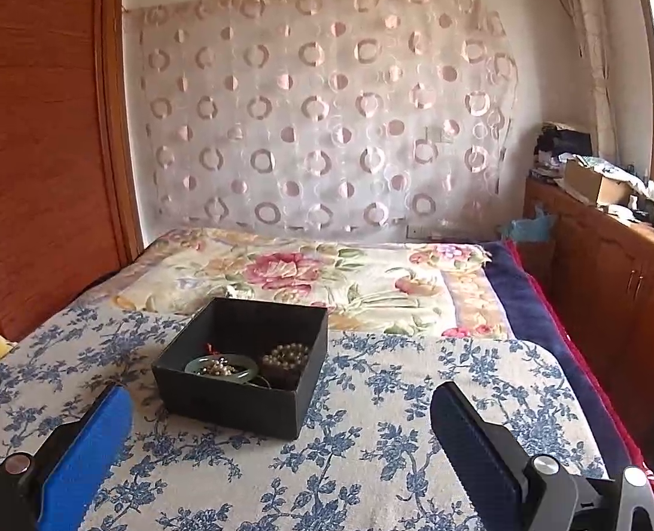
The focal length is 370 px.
Is it the spot at x=307, y=265 or the spot at x=509, y=133 that's closer to the camera?
=> the spot at x=307, y=265
Say how much deeper the spot at x=498, y=191 sits than the spot at x=499, y=456.
=> 2.0 meters
Figure out whether the spot at x=242, y=132 or the spot at x=506, y=274 is nearer the camera.
=> the spot at x=506, y=274
Please report the distance between the lens and the spot at x=111, y=515.
=> 0.2 meters
I'd like to know the distance between the spot at x=509, y=133 and the spot at x=499, y=456.
=> 2.3 meters
